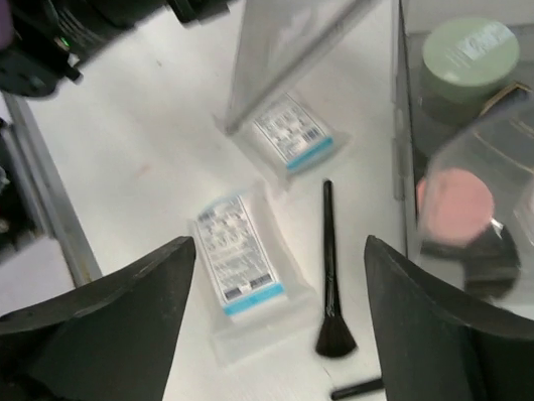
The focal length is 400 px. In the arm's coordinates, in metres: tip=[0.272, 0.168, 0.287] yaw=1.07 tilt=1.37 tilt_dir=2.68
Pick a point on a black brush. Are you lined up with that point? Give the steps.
Black brush: pixel (337, 343)
Spot straight below the gripper: (338, 345)
Offset right in the image ≈ -0.002 m
Offset up in the image ≈ 0.002 m
Image right, in the arm's axes = (cos(yaw), sin(yaw)) = (cos(1.07), sin(1.07)) = (0.480, 0.877)
Image up, in the arm's axes = (-sin(yaw), cos(yaw)) = (-0.877, 0.480)
Move = offset right * image right + offset up * image up = -0.002 * (0.480, 0.877) + 0.002 * (-0.877, 0.480) = (-0.003, -0.001) m
New position = tip + move = (0.272, 0.168) + (-0.003, -0.001) = (0.269, 0.167) m
Length of the move = sqrt((-0.003)^2 + (-0.001)^2) = 0.003 m
Lined up (within 0.02 m)? 0.003 < 0.02, so yes
